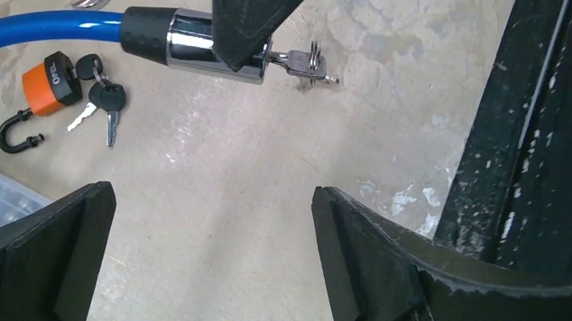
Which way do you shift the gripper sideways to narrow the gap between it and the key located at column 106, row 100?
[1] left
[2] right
1
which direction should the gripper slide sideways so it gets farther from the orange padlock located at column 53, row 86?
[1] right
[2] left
1
